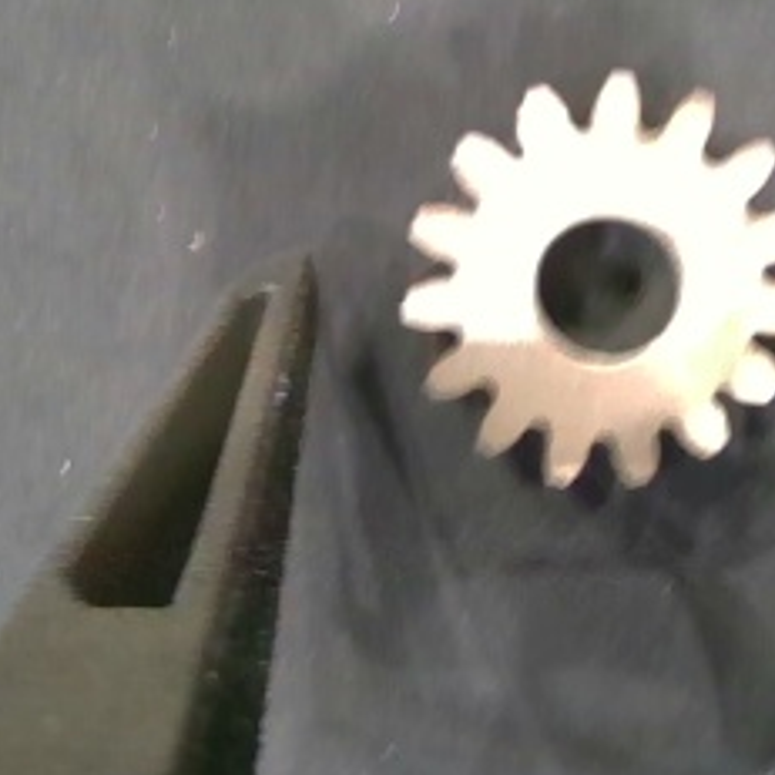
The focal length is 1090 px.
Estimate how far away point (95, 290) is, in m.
0.13
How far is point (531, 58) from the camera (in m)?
0.13
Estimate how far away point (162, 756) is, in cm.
6.7
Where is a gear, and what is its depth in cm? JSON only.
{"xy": [598, 182], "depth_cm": 10.9}
